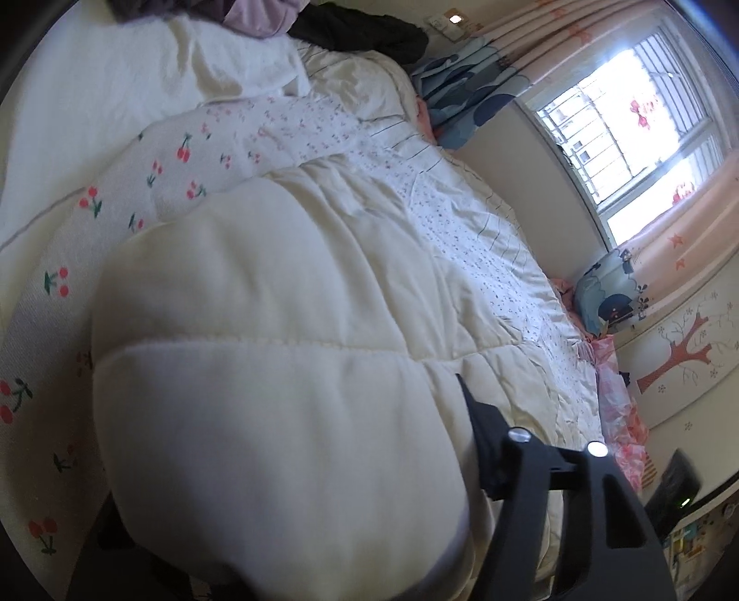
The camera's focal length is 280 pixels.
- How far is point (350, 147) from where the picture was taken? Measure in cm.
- Approx. 44.6 centimeters.
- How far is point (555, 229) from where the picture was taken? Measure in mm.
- Approx. 1064 millimeters.
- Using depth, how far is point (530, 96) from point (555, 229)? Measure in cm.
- Approx. 60.8 centimeters.
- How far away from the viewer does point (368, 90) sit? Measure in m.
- Approx. 0.540 meters.
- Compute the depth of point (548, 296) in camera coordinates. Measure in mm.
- Approx. 873 millimeters.
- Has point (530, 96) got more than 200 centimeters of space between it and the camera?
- No.
